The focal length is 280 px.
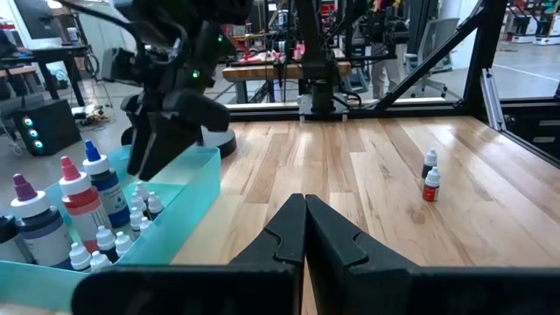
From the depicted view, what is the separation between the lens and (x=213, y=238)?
0.351 m

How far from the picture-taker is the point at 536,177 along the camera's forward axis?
435 millimetres

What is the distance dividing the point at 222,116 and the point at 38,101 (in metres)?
3.725

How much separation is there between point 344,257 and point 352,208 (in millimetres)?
340

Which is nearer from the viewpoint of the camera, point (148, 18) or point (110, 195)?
point (148, 18)

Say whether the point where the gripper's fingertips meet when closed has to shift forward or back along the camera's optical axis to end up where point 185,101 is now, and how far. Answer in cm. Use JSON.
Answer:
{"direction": "forward", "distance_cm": 17.2}

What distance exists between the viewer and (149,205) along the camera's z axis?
35.3cm

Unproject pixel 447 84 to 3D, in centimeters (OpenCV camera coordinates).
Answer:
(198.6, -90.9, 337.4)

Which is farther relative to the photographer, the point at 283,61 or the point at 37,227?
the point at 283,61

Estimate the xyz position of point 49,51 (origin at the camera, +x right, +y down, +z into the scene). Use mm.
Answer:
(-2573, -1205, 3097)

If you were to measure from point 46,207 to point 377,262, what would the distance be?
13.92 inches

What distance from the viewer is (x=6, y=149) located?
9.616 ft

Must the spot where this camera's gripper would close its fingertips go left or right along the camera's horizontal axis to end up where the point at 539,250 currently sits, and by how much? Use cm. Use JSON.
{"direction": "right", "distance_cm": 26.6}

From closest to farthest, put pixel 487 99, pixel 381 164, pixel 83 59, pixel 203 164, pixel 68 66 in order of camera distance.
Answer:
pixel 203 164 < pixel 381 164 < pixel 487 99 < pixel 68 66 < pixel 83 59

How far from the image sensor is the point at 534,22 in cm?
437.3

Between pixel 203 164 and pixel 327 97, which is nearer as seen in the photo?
pixel 203 164

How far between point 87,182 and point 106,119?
3.846 m

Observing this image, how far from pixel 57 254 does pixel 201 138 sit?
34.9 cm

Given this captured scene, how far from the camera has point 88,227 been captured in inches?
12.72

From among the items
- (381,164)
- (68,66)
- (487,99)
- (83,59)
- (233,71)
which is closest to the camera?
(381,164)

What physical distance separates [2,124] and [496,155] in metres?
3.921

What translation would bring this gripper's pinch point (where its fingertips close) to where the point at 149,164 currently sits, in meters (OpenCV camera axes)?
(-0.155, -0.015, 0.197)

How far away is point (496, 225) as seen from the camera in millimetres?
340

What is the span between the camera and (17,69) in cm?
285.1

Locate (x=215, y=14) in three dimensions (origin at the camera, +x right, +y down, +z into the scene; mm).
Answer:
(-84, -185, 357)

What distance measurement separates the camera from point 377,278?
4.6 cm

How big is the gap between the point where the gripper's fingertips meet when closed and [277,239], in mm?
42
